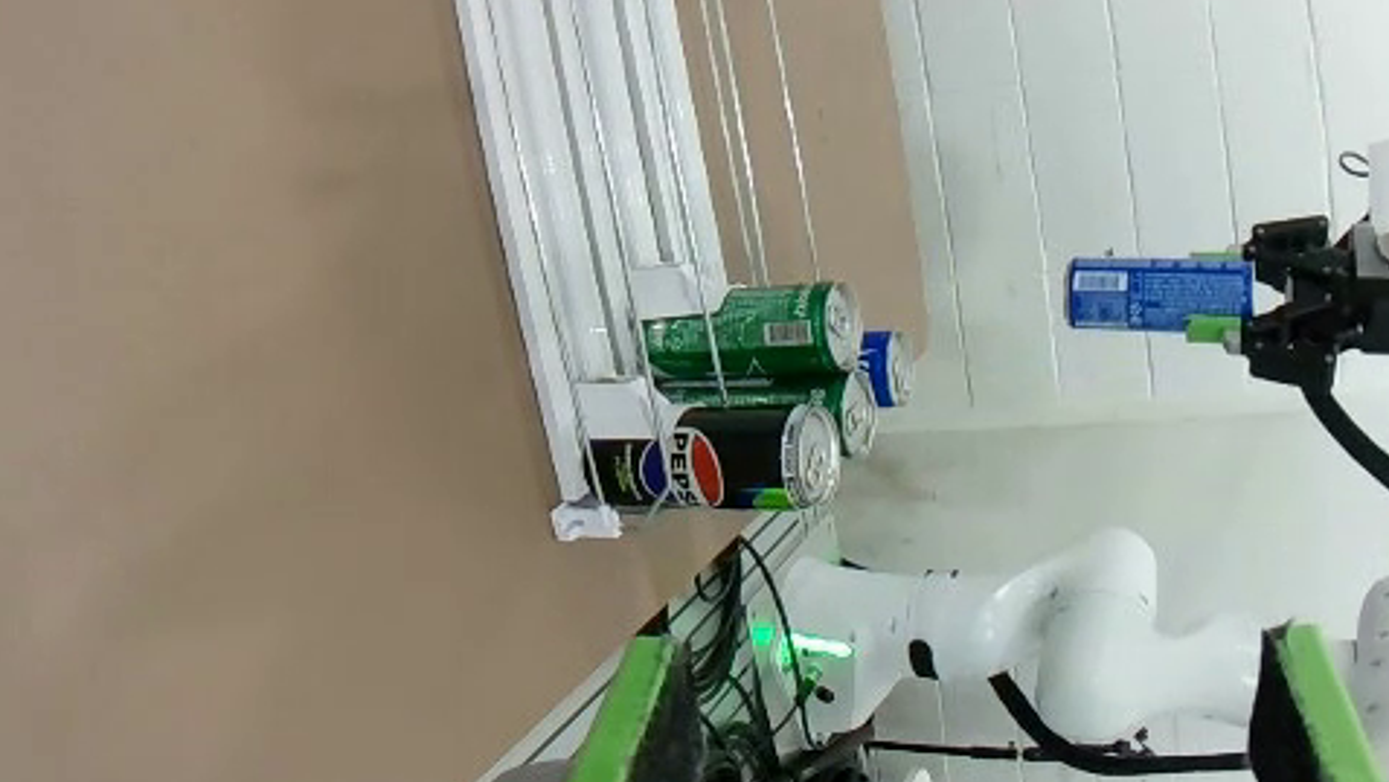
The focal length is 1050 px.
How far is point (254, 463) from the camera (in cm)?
38.9
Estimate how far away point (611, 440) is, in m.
0.566
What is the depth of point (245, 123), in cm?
39.0
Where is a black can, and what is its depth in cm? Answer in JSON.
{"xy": [774, 457], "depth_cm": 52.3}
